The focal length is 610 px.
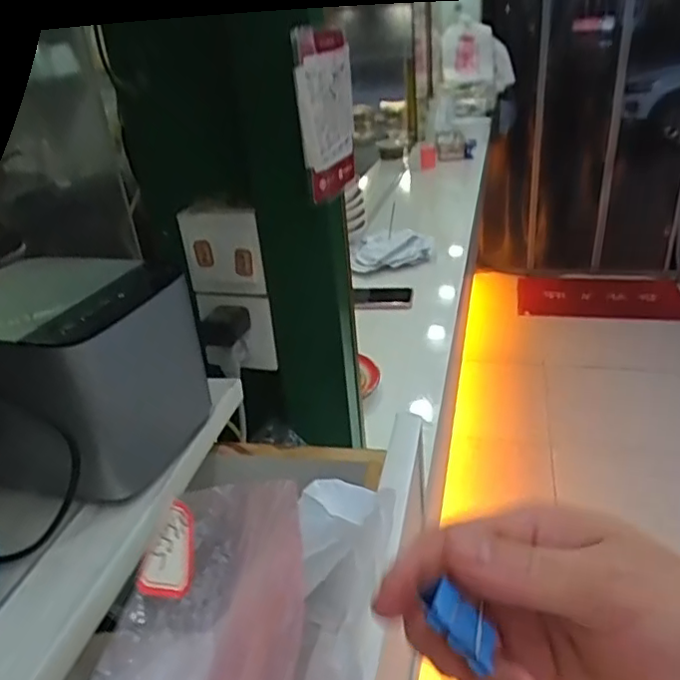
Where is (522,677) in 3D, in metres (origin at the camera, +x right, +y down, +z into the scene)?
(0.067, 0.123, 0.223)

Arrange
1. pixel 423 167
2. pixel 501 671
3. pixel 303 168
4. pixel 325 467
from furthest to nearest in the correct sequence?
pixel 423 167, pixel 303 168, pixel 325 467, pixel 501 671

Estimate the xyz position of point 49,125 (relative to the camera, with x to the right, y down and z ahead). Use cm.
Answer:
(-31.0, -22.9, 65.1)

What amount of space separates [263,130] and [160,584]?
0.466 meters

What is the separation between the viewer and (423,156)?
7.425 feet

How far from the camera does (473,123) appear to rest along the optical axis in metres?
2.687

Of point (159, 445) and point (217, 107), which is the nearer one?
point (159, 445)

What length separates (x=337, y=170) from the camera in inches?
22.73

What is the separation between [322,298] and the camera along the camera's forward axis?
62.8 centimetres

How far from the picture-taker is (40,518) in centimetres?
39.2

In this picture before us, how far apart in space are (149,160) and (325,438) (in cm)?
36.2

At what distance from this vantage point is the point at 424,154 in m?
2.255

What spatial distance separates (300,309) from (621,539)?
43.9 centimetres

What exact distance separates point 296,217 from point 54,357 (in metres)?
0.289

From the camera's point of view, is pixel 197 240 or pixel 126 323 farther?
pixel 197 240

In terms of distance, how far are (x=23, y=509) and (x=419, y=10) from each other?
271.7 cm

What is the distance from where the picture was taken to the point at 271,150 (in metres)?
0.559

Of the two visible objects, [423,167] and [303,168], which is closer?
[303,168]

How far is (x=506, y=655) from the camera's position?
10.20 inches

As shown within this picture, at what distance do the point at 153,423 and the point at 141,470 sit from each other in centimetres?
3.3

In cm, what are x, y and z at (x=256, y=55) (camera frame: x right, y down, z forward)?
(-7.1, -24.2, 51.9)

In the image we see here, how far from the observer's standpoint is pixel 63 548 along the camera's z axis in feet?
1.209

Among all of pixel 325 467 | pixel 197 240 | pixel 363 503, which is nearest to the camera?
pixel 363 503
